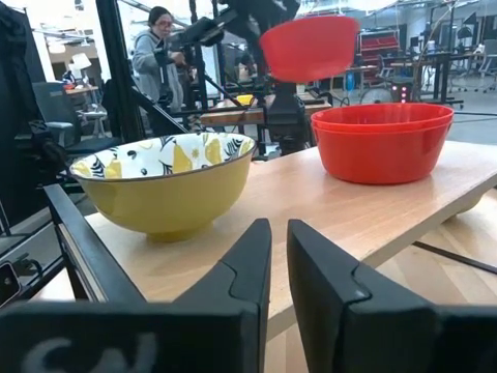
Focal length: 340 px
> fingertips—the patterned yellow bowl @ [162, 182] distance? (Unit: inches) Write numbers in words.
Three inches
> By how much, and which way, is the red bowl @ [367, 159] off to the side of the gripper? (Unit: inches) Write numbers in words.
Three inches right
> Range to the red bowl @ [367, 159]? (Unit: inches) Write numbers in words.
Eleven inches
